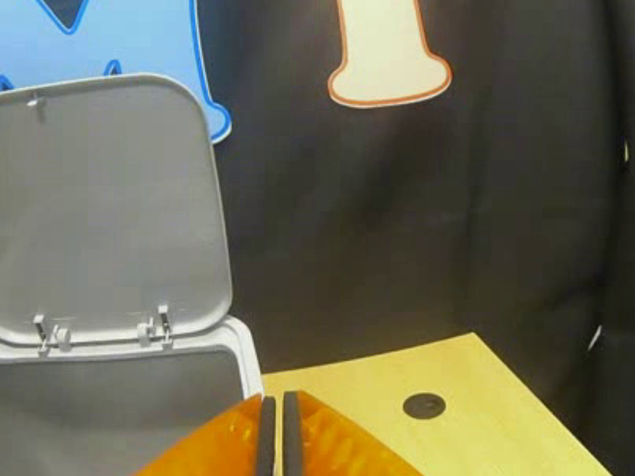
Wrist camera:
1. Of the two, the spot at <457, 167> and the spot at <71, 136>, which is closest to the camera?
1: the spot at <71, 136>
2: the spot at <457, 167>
1: the spot at <71, 136>
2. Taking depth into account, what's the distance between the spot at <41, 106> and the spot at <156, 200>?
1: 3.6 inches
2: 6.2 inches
1: 3.6 inches
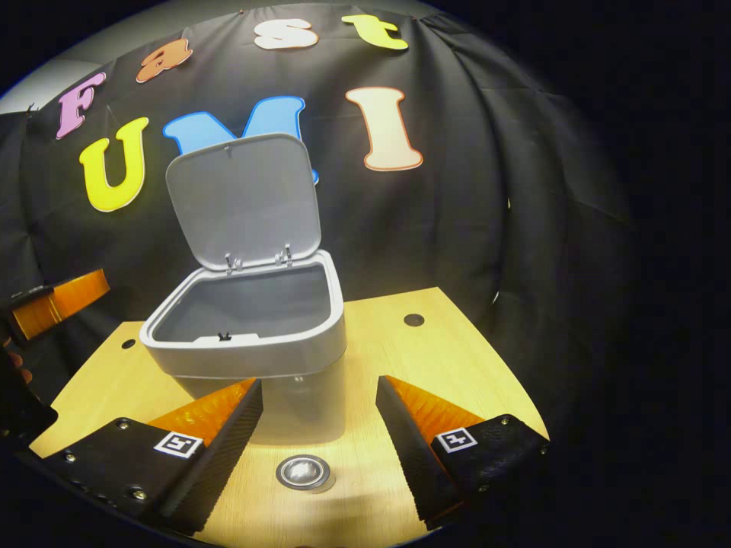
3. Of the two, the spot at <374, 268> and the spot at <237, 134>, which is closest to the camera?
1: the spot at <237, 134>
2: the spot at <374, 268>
1: the spot at <237, 134>
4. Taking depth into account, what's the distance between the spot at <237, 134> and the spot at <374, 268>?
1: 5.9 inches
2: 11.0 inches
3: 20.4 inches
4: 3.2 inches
3: 20.4 inches
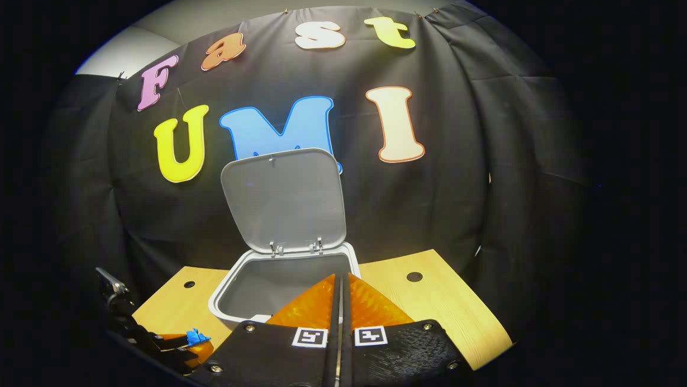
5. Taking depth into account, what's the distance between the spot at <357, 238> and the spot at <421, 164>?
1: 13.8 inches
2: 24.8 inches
1: 13.8 inches
